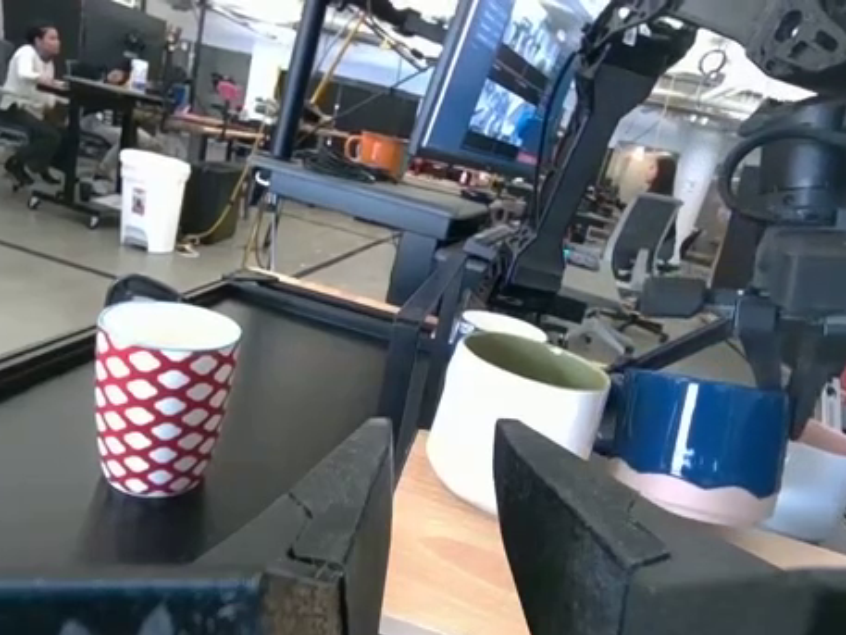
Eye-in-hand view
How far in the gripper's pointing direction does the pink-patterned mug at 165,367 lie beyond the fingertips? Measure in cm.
22
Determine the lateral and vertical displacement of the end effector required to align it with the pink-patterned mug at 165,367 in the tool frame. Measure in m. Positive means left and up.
0.14, -0.08
